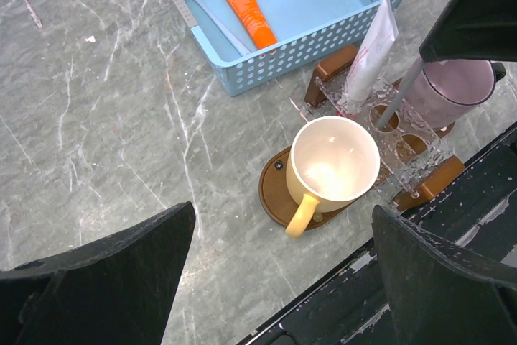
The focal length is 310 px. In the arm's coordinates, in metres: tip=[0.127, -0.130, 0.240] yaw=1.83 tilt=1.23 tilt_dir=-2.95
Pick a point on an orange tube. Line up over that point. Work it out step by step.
Orange tube: at (248, 16)
Spot straight below the gripper: (257, 252)
Offset right in the picture ≈ -0.031 m
Offset up in the picture ≈ 0.319 m
Picture right, in the arm's axes = (cos(yaw), sin(yaw)) = (cos(1.83), sin(1.83)) = (-0.256, 0.967)
Picture up, in the arm's axes = (-sin(yaw), cos(yaw)) = (-0.967, -0.256)
Move = offset right × picture right + offset up × picture up = -0.031 × (-0.256, 0.967) + 0.319 × (-0.967, -0.256) = (-0.301, -0.112) m
New position = tip + move = (0.127, -0.130) + (-0.301, -0.112) = (-0.174, -0.242) m
Distance to move = √((-0.301)² + (-0.112)²) = 0.321 m
Lined up already (within 0.02 m)? 0.321 ≥ 0.02, so no
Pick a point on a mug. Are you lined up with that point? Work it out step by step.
Mug: at (334, 156)
Spot straight below the gripper: (257, 252)
Offset right in the picture ≈ 0.076 m
Offset up in the picture ≈ 0.098 m
Picture right, in the arm's axes = (cos(yaw), sin(yaw)) = (cos(1.83), sin(1.83)) = (-0.256, 0.967)
Picture up, in the arm's axes = (-sin(yaw), cos(yaw)) = (-0.967, -0.256)
Move = offset right × picture right + offset up × picture up = 0.076 × (-0.256, 0.967) + 0.098 × (-0.967, -0.256) = (-0.114, 0.048) m
New position = tip + move = (0.127, -0.130) + (-0.114, 0.048) = (0.013, -0.082) m
Distance to move = √((-0.114)² + 0.048²) = 0.124 m
Lined up (within 0.02 m)? 0.124 ≥ 0.02, so no
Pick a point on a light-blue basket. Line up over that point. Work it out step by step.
Light-blue basket: at (309, 39)
Spot straight below the gripper: (257, 252)
Offset right in the picture ≈ 0.048 m
Offset up in the picture ≈ 0.253 m
Picture right, in the arm's axes = (cos(yaw), sin(yaw)) = (cos(1.83), sin(1.83)) = (-0.256, 0.967)
Picture up, in the arm's axes = (-sin(yaw), cos(yaw)) = (-0.967, -0.256)
Move = offset right × picture right + offset up × picture up = 0.048 × (-0.256, 0.967) + 0.253 × (-0.967, -0.256) = (-0.257, -0.018) m
New position = tip + move = (0.127, -0.130) + (-0.257, -0.018) = (-0.130, -0.148) m
Distance to move = √((-0.257)² + (-0.018)²) = 0.258 m
Lined up already (within 0.02 m)? 0.258 ≥ 0.02, so no
